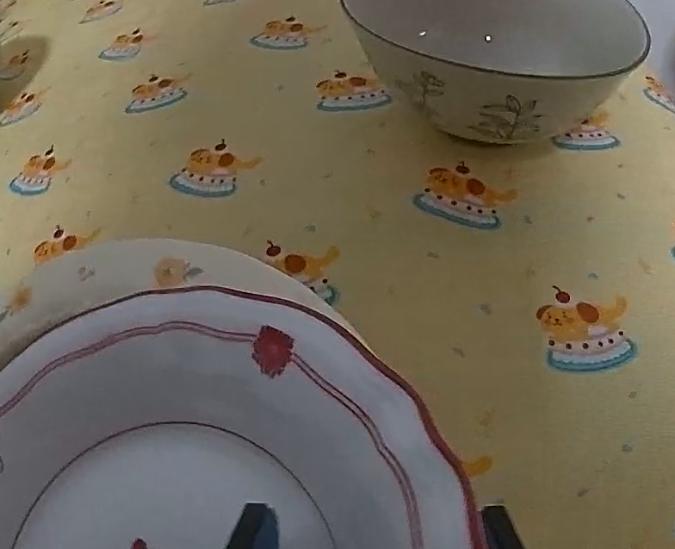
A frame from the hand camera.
<question>Point <259, 295> is less than 7 centimetres from camera, true? Yes or no?</question>
<answer>no</answer>
<question>How long would a straight line from point <258, 139> to point <294, 64> be, in cm? Roughly is fine.</question>
<answer>6 centimetres</answer>
<question>Distance of point <130, 182> from the lens, in cm? Roughly is fine.</question>
<answer>25 centimetres</answer>
<question>Tell me the distance between point <363, 122> and point <130, 182>. Measure in cm. Roughly is fine.</question>
<answer>12 centimetres</answer>
<question>how far apart point <259, 295> and point <174, 101>
Measure in cm. Roughly is fine.</question>
<answer>18 centimetres</answer>
<question>From the camera, how far is point <572, 15>, in cm? Roughly is fine.</question>
<answer>21 centimetres</answer>
<question>What depth does the camera see point <294, 64> at, in cm? Roughly is fine.</question>
<answer>29 centimetres</answer>
